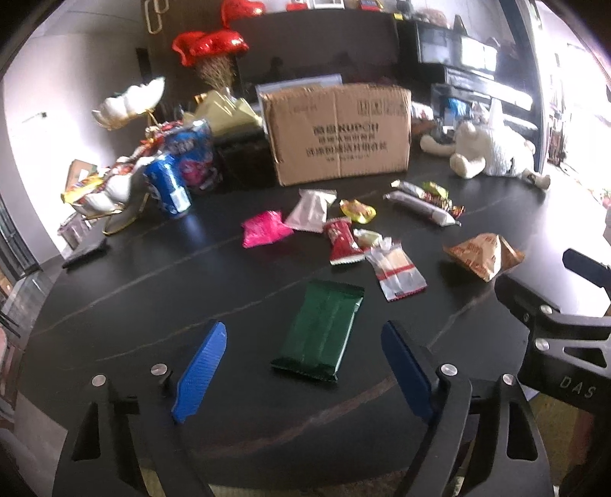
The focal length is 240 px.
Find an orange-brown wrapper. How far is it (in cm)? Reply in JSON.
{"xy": [487, 254], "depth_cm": 17.3}
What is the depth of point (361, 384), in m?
0.150
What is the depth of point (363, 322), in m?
0.188
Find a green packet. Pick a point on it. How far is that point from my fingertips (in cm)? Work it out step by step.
Where the fingertips would meet: pixel (302, 321), depth ≈ 13.1 cm
Green packet: pixel (317, 338), depth ≈ 17.3 cm
Ahead = object depth − fingertip depth = 17.3 − 13.1 = 4.2 cm
Right of the fingertips ≈ 1.1 cm
Down from the fingertips ≈ 2.6 cm
Straight-line distance = √(ahead² + right² + down²) = √(4.2² + 1.1² + 2.6²) = 5.1 cm
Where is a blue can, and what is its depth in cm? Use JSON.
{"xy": [166, 185], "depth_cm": 32.4}
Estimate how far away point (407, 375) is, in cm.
7.7
